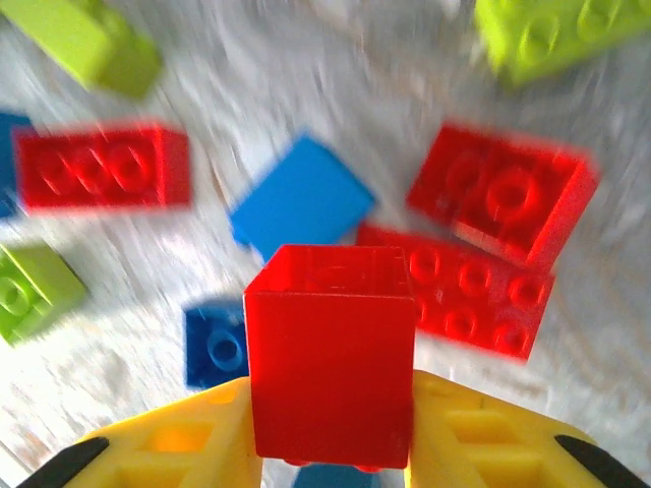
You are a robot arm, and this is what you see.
What's the camera depth reading for the red lego near (331, 356)? Give it in m.
0.076
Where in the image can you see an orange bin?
Not found.
depth from camera for pixel (549, 241)
Give it in m.
0.112
